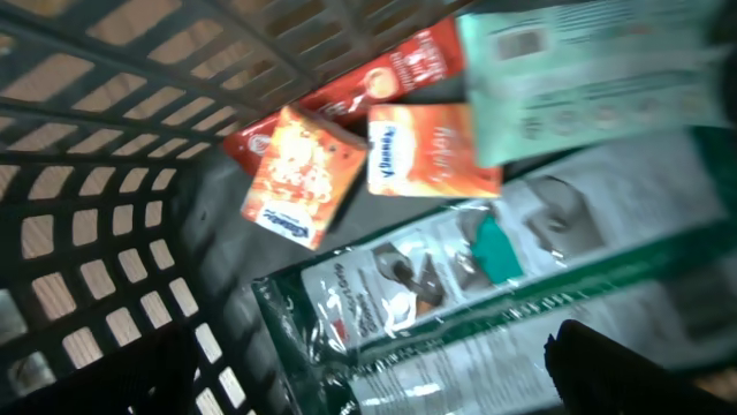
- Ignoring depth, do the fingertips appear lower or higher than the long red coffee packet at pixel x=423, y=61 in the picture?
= Lower
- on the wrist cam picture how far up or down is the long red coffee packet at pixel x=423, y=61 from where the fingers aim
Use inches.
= 2 up
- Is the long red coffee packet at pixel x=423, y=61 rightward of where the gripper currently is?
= Yes
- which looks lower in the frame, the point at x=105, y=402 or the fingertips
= The point at x=105, y=402
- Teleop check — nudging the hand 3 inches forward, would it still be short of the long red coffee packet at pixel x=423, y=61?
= Yes
